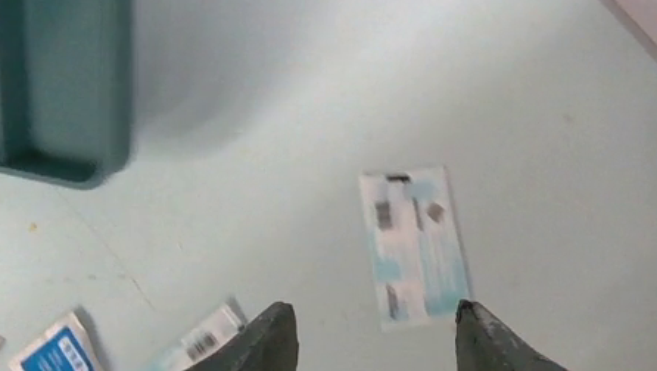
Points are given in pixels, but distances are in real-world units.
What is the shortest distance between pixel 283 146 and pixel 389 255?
0.104 metres

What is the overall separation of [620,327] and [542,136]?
142 millimetres

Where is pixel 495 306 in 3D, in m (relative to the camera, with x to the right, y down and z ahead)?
(0.109, 0.079, 0.402)

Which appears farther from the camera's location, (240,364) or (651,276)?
(651,276)

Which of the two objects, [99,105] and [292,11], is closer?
[99,105]

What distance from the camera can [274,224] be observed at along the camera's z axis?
42.1cm

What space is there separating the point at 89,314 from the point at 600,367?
32.7cm

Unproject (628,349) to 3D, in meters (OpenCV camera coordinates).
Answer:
(0.196, 0.107, 0.391)

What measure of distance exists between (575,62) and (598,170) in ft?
0.279

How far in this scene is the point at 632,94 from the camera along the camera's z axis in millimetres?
453

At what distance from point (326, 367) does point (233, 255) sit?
94 millimetres

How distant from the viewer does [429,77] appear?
458 millimetres

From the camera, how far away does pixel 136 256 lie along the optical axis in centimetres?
41.5

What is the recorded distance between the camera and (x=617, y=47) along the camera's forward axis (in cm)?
46.7

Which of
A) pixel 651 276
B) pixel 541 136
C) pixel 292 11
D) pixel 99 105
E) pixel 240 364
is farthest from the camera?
pixel 292 11

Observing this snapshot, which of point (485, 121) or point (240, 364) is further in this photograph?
point (485, 121)

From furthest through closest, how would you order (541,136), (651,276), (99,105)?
(541,136), (651,276), (99,105)

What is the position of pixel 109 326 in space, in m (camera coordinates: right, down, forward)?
(-0.136, 0.088, 0.400)

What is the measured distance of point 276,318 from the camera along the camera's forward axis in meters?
0.126

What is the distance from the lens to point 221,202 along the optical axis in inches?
16.80

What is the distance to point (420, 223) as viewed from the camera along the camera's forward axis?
16.54 inches

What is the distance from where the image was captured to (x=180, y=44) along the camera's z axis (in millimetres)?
467

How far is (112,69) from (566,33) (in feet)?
1.046
